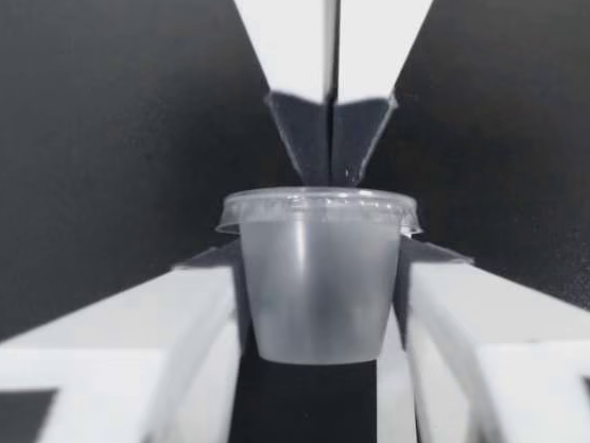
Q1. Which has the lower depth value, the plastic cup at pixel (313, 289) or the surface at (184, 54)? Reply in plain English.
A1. The plastic cup at pixel (313, 289) is closer to the camera.

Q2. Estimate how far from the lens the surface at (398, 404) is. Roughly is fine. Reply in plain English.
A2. It's 15 centimeters away.

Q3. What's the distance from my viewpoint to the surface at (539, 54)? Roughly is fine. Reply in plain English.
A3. I'd say 18 centimeters.

